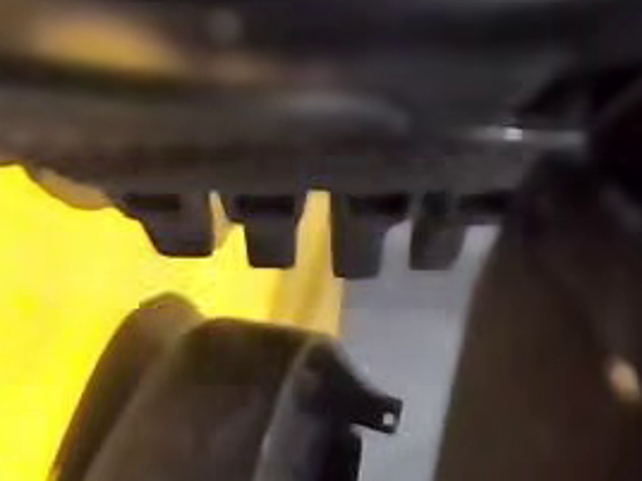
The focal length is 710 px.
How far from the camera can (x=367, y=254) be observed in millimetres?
136

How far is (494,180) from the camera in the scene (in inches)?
2.96

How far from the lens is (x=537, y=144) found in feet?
0.205

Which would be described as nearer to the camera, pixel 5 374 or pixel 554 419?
pixel 554 419

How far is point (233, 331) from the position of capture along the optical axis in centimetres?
19.2

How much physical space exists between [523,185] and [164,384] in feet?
0.415

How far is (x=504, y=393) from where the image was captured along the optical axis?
60 mm

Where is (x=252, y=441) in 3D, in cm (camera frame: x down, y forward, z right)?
(4.5, 15.5, -1.5)

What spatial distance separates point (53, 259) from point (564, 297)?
0.122 m

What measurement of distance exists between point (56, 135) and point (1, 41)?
1.4cm

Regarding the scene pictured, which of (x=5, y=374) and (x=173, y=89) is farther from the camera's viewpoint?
(x=5, y=374)

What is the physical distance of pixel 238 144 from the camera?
0.064 meters

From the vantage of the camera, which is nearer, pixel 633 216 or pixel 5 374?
pixel 633 216

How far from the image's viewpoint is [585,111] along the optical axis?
0.058 metres

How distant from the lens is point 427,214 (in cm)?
10.7

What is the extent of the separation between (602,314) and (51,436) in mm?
136

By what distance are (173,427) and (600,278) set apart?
12.7cm

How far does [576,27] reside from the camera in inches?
1.86

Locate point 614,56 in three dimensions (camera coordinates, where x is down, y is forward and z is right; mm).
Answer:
(-12, 51, 20)

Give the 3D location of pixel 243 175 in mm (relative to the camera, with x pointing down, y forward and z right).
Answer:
(-7, 77, -8)

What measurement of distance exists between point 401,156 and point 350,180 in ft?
0.041
